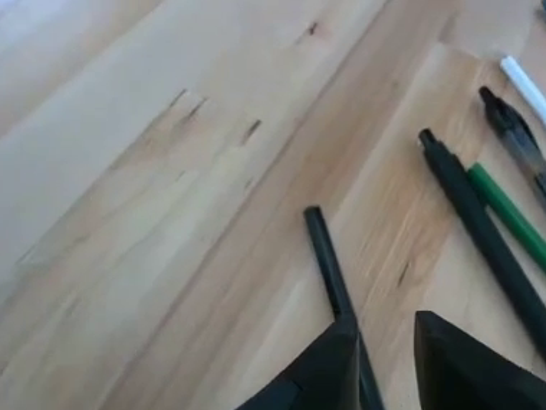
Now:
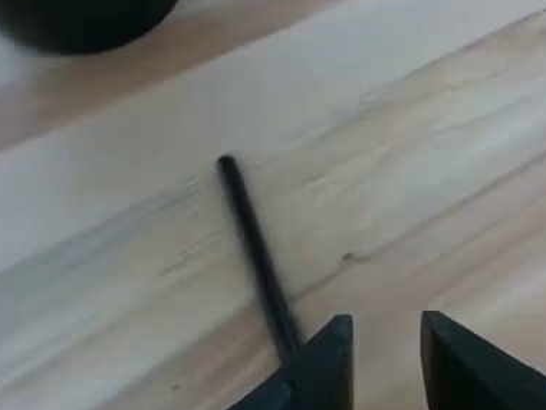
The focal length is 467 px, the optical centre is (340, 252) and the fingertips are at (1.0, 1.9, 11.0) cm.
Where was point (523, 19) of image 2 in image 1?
[154, 122]
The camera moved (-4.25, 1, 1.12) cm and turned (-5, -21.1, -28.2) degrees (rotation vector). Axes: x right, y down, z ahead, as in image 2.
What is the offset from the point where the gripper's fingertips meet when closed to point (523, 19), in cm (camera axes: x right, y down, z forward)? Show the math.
Same point in image 1: (154, 122)
Lens distortion: small
Without the rotation = (154, 122) rotated by (5, 21.1, 28.2) degrees = (416, 54)
Shift in x = 416 - 523 = -107 px
Pixels from centre = 416 - 340 = 76 px
Depth = (focal length × move right - pixels from centre × move ahead) / shift = (467 × (-4.25) - 76 × 1.12) / (-107) = (-1984.75 - 85.12) / (-107) = -2069.87 / (-107) = 19.3 cm
Right of the camera ≈ 7.7 cm
Down from the camera ≈ -9.7 cm
From the fingertips = (right, down, depth) - fingertips = (7.7, -9.7, 19.3) - (1.0, 1.9, 11.0) = (6.7, -11.6, 8.3) cm
Would the fingertips close on that exact spot? no
